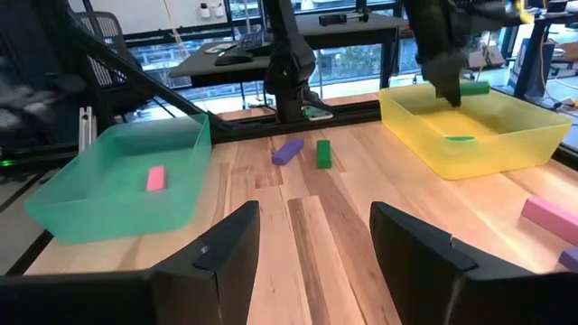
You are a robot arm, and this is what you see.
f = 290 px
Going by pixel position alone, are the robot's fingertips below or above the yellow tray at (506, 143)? Below
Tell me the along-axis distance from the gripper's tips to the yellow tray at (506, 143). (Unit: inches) 11.1 in
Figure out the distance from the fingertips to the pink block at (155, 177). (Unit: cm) 41.8 cm
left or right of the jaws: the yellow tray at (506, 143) Right
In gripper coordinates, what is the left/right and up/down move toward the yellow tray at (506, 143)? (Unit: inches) Right 10.8 in, then down 2.3 in
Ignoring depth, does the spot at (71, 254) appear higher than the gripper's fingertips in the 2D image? No
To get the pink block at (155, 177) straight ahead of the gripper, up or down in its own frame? Down
